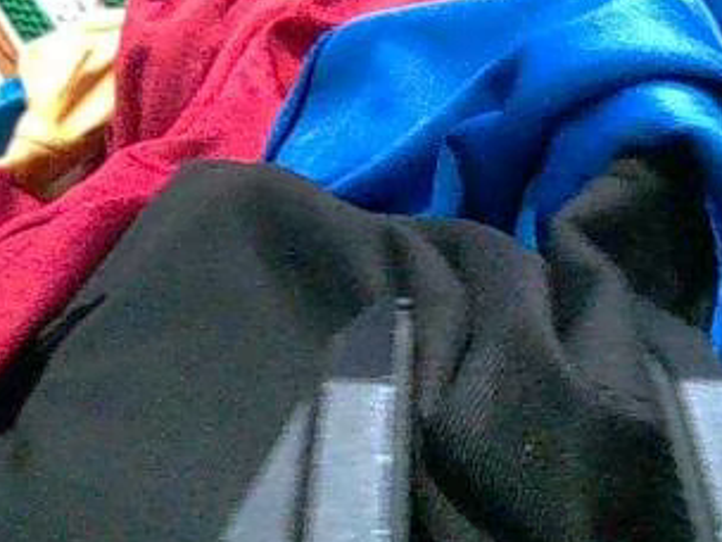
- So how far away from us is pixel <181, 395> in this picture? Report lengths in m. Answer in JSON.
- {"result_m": 0.123}
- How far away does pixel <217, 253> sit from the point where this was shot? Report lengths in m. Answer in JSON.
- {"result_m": 0.137}
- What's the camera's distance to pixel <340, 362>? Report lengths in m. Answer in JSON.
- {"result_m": 0.094}
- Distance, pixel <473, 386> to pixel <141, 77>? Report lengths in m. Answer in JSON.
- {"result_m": 0.254}
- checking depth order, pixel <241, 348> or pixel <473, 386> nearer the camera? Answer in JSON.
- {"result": "pixel <473, 386>"}
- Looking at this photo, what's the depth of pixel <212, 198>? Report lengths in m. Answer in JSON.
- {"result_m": 0.143}
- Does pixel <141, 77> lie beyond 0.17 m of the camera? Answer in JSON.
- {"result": true}
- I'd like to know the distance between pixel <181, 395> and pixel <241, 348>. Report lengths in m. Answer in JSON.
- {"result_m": 0.009}
